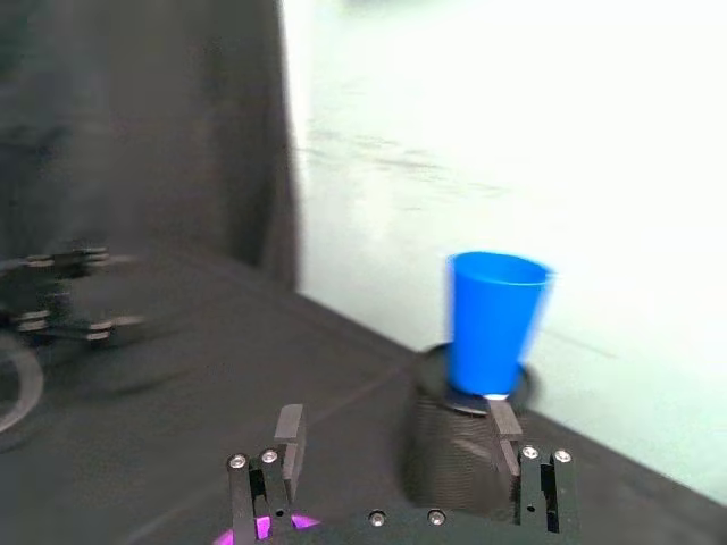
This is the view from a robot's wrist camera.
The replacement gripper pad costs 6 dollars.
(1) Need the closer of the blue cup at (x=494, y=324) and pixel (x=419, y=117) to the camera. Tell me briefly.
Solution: The closer one is the blue cup at (x=494, y=324).
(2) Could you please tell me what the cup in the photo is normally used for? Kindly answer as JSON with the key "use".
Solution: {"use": "holding drinks"}
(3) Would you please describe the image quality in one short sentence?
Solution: The image is somewhat blurry, and the pale wall looks overexposed.
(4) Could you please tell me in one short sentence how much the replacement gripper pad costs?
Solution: The replacement gripper pad costs 6 dollars.
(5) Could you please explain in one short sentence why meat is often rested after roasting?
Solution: Resting lets the juices settle back into the meat so that it stays moist when sliced.
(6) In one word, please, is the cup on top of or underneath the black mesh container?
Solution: On
